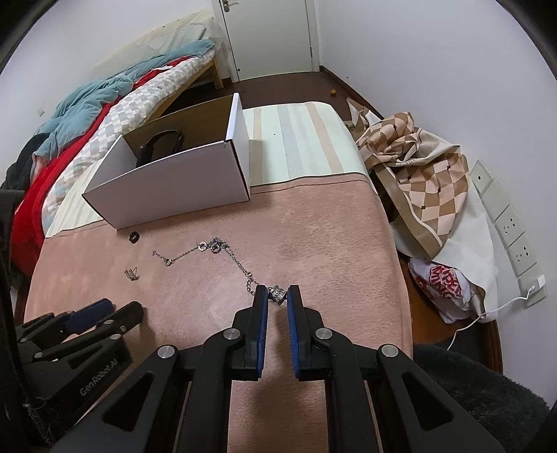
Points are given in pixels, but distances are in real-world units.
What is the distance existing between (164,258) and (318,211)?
152 mm

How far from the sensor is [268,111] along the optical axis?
31.1 cm

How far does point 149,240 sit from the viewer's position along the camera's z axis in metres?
0.200

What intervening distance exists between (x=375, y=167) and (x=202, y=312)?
0.558 m

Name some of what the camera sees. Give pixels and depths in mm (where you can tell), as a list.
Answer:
- box (180, 181): 174 mm
- silver chain necklace (216, 248)
- checkered cloth bag (421, 181): 519 mm
- wall socket strip (504, 226)

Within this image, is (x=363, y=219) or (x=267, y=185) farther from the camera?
(x=267, y=185)

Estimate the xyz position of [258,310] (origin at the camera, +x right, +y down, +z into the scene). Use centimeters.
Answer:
(-0.8, 3.3, 9.3)

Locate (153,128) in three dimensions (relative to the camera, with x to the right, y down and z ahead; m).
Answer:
(-0.167, -0.147, 0.230)

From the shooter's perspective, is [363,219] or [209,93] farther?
[209,93]

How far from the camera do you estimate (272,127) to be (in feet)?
0.922

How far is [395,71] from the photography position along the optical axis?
26.17 inches

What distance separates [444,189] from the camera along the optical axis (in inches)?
17.92

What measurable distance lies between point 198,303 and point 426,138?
2.662 ft

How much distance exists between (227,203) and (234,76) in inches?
92.25

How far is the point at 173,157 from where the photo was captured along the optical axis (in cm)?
15.3

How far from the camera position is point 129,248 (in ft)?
0.653

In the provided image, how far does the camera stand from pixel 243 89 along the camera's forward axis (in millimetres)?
1638

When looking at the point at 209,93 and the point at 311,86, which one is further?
the point at 209,93
